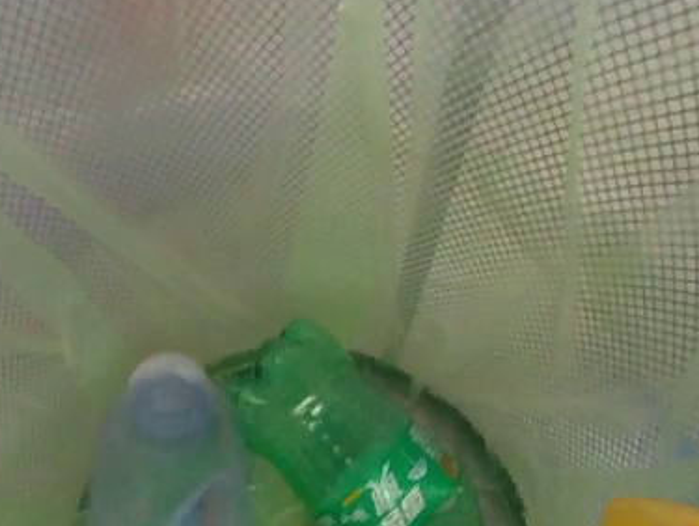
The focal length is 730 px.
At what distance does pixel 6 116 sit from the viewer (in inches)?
7.07

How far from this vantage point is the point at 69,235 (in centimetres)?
22.4

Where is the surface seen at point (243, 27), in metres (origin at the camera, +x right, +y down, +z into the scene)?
(-0.028, -0.061, 0.188)

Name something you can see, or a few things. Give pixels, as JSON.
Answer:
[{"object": "green bottle", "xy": [340, 456]}]

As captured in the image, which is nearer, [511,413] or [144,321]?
[144,321]

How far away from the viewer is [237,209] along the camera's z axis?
0.835 ft

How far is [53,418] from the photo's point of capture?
27.1cm

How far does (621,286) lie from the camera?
0.21 meters

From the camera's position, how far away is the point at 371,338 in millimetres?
343

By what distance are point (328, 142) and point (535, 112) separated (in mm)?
65

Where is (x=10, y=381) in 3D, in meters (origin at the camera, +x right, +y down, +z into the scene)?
(-0.117, 0.041, 0.240)

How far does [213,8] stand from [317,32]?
1.08 inches

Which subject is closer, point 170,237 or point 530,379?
point 170,237

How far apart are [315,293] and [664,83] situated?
0.18m

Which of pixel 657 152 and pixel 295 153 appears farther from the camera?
pixel 295 153

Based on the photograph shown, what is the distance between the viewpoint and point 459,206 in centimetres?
23.5

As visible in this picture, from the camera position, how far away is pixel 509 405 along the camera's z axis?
1.004ft

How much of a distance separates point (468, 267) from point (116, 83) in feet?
0.44
